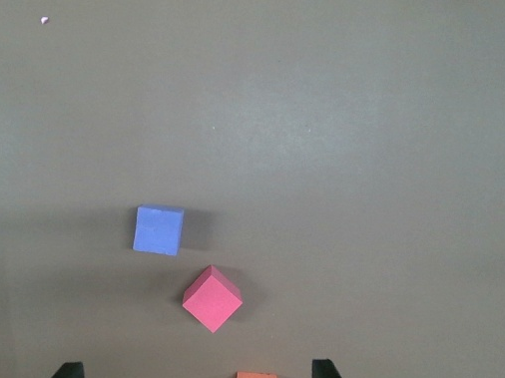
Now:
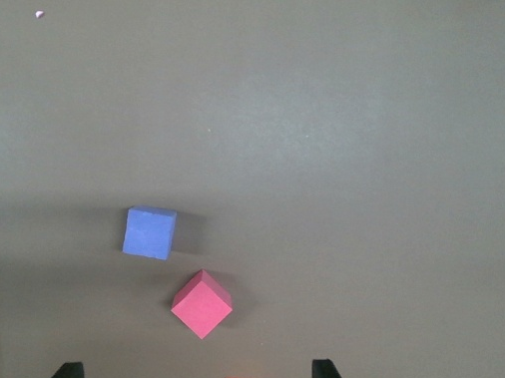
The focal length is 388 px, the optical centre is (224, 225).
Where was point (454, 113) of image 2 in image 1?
[452, 103]
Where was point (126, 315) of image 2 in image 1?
[137, 313]
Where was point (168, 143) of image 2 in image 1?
[173, 141]
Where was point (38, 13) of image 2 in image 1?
[43, 19]
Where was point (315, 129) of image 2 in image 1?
[317, 123]
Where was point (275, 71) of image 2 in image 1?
[277, 68]
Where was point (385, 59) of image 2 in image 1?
[383, 53]
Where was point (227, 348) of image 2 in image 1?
[237, 342]
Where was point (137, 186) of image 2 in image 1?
[144, 184]
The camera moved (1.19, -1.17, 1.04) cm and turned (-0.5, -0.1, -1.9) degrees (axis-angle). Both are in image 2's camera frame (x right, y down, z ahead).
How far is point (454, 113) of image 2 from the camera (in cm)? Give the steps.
Match in image 1: (452, 103)
Lens distortion: small
Without the rotation = (452, 103) rotated by (0.5, 0.1, 1.9) degrees = (458, 107)
Parallax in y = 107 - 113 = -6 px, too small to triangulate
Estimated depth ≈ 53.6 cm
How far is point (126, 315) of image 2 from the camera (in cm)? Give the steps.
Match in image 1: (137, 313)
Lens distortion: small
Without the rotation = (137, 313) rotated by (0.5, 0.1, 1.9) degrees = (135, 307)
Parallax in x = 135 - 126 = 9 px, too small to triangulate
Estimated depth ≈ 57.8 cm
